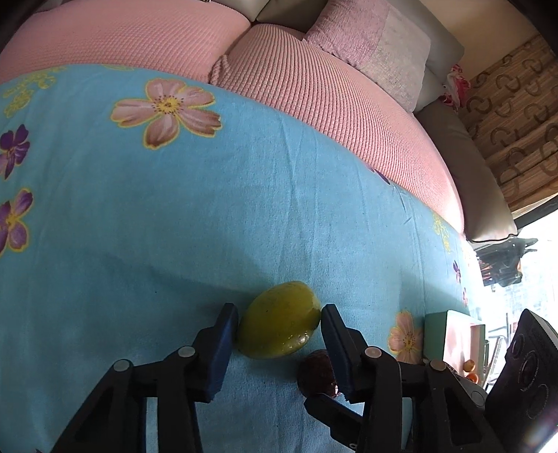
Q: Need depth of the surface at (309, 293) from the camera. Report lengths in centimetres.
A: 11.9
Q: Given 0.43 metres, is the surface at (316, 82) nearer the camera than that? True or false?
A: True
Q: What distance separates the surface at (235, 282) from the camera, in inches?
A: 4.9
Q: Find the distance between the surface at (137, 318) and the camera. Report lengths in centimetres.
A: 9.0
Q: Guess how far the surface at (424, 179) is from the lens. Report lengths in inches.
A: 15.1
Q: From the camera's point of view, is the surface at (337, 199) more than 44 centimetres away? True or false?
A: False
